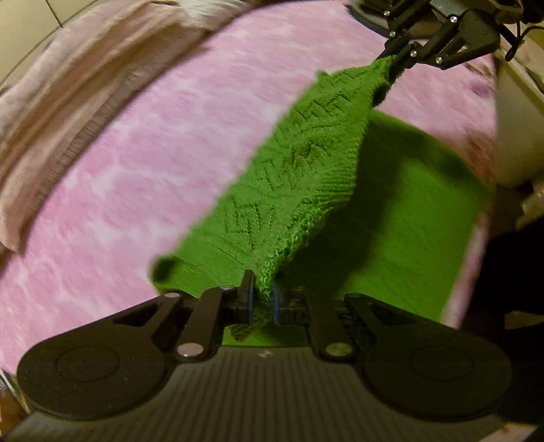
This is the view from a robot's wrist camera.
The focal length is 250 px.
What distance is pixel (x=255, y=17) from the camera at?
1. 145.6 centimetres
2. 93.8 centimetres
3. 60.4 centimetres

3

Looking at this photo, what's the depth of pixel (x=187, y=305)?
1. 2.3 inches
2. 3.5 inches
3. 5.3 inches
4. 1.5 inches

2

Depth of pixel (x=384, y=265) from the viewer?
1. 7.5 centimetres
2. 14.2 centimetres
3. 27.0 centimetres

3

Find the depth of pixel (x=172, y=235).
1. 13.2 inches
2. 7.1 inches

1

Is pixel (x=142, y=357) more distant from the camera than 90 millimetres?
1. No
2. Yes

1

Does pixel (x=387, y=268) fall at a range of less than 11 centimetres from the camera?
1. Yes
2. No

2

